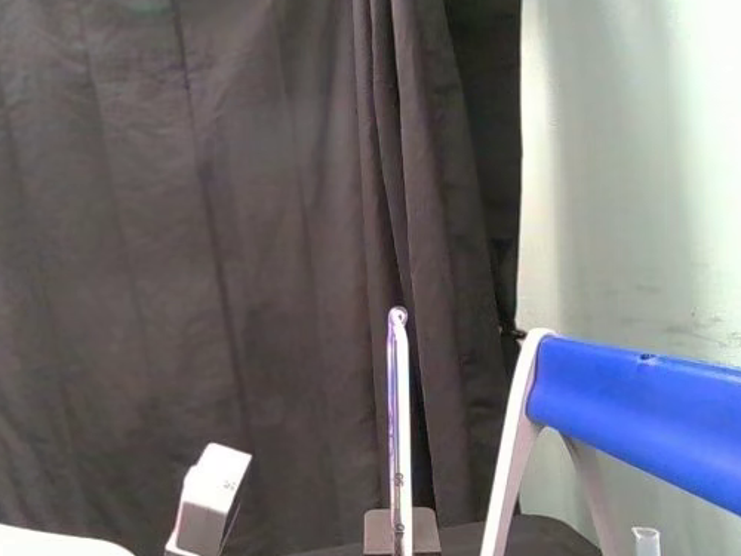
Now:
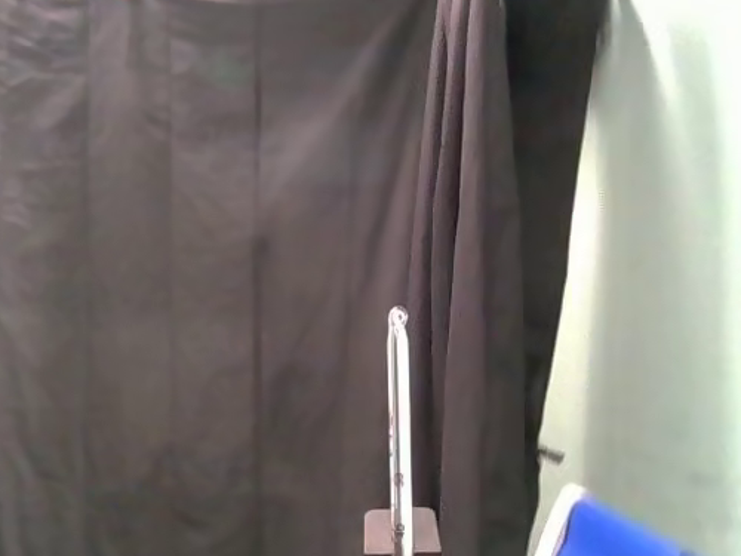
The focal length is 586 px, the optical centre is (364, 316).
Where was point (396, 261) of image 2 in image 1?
[347, 164]
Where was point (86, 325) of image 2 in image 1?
[41, 281]
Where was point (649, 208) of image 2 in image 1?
[597, 65]
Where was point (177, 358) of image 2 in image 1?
[140, 299]
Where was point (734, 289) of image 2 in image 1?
[689, 130]
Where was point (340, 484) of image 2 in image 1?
[325, 397]
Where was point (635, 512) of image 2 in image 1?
hidden
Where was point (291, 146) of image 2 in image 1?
[219, 59]
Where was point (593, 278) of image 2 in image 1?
[551, 153]
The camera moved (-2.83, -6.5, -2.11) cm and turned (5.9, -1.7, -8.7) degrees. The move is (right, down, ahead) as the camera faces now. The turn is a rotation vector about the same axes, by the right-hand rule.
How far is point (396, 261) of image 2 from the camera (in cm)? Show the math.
Match in image 1: (347, 164)
Lens distortion: small
With the camera's turn undone = (347, 164) rotated by (-5.9, 1.7, 8.7) degrees = (383, 227)
Disparity in y = 227 − 261 = -34 px
Pixels from centre = 227 − 316 = -89 px
Depth = (focal length × move down − pixels from centre × move ahead) ÷ disparity = (586 × (-6.5) − (-89) × (-2.11)) ÷ (-34) = (-3809 − 187.79) ÷ (-34) = -3996.79 ÷ (-34) = 117.6 cm
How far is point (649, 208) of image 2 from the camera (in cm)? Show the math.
Match in image 1: (597, 65)
Lens distortion: small
With the camera's turn undone = (597, 65) rotated by (-5.9, 1.7, 8.7) degrees = (639, 169)
Disparity in y = 169 − 208 = -39 px
Pixels from centre = 169 − 316 = -147 px
Depth = (focal length × move down − pixels from centre × move ahead) ÷ disparity = (586 × (-6.5) − (-147) × (-2.11)) ÷ (-39) = (-3809 − 310.17) ÷ (-39) = -4119.17 ÷ (-39) = 105.6 cm
